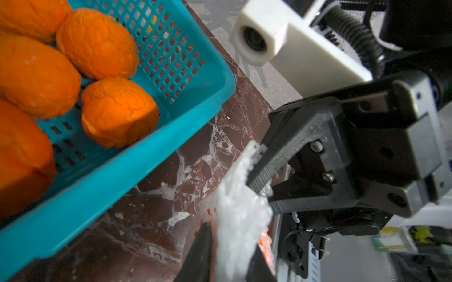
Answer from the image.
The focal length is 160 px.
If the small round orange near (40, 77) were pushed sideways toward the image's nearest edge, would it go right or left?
Left

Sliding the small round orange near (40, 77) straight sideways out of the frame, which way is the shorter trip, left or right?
Left

